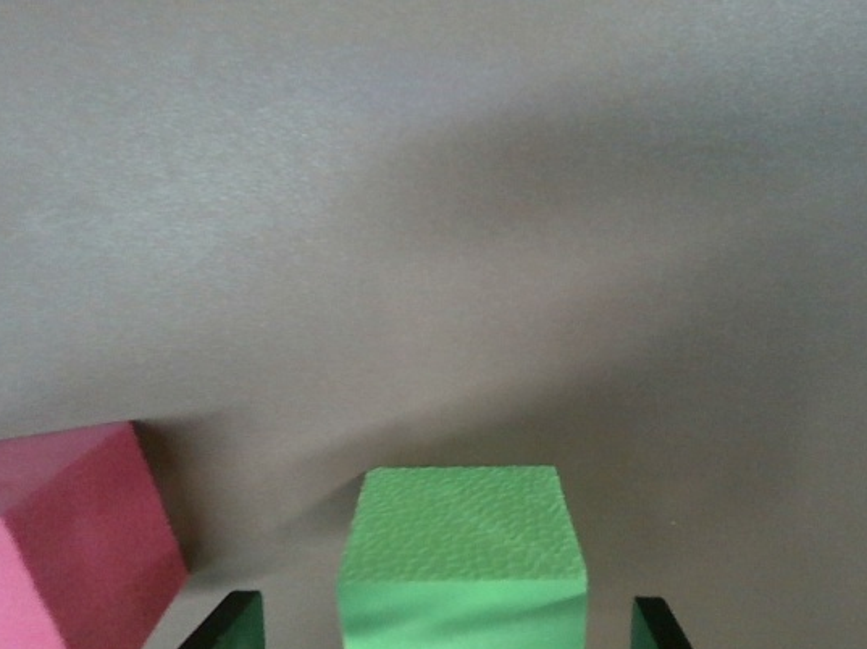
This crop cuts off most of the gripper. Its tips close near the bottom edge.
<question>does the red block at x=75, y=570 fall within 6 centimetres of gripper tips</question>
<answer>No</answer>
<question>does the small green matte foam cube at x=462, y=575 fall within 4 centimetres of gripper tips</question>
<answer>Yes</answer>
